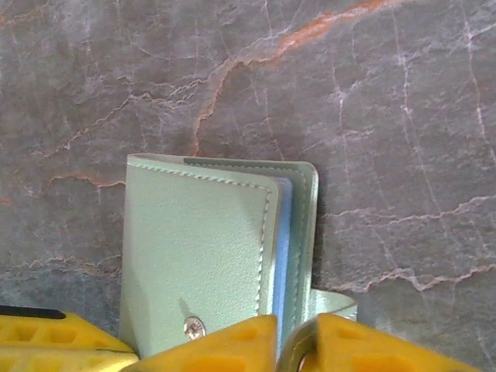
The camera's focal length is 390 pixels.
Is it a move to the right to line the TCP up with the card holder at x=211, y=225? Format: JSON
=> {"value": false}
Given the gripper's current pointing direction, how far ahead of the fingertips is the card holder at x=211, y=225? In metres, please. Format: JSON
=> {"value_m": 0.031}
